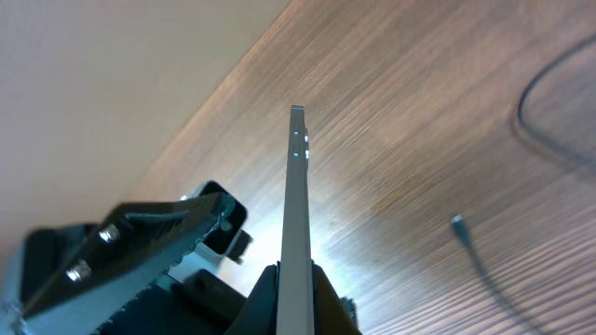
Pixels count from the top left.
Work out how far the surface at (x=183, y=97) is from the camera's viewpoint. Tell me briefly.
Maybe 23.5 inches.
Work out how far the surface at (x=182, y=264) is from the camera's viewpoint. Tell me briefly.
Maybe 7.1 inches.
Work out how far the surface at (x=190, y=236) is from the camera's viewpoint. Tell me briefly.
Maybe 4.5 inches.
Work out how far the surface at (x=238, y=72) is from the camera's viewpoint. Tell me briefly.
Maybe 23.4 inches.
